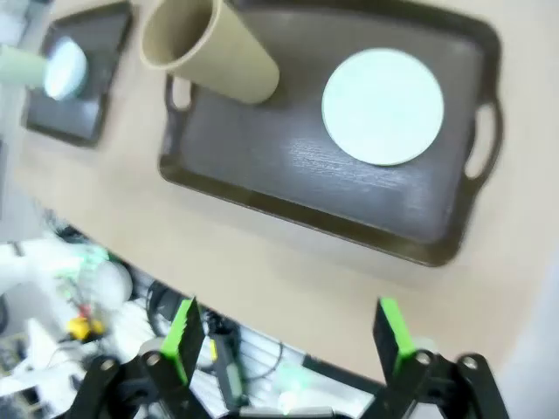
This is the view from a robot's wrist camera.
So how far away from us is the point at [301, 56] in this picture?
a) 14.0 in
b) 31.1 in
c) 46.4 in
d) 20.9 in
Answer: a
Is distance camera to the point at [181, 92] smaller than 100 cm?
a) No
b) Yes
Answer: b
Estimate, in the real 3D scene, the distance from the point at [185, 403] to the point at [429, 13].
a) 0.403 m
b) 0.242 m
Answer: a
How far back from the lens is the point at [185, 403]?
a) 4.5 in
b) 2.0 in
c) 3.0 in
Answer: c
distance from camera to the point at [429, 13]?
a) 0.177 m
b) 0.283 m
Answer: b
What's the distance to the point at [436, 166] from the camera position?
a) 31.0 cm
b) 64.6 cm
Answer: a
